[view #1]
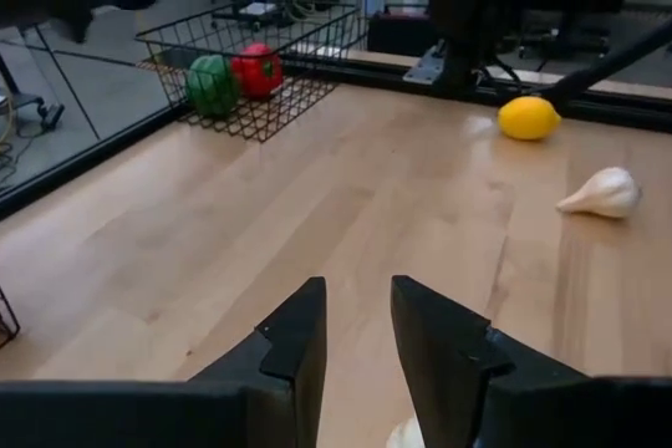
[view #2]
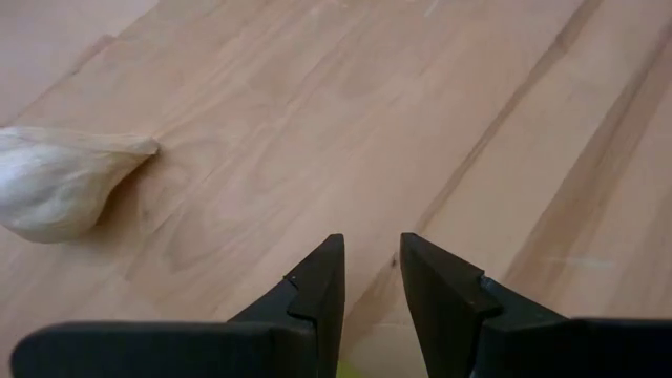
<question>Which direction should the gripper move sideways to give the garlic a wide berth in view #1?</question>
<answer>left</answer>
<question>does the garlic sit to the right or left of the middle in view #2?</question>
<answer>left</answer>
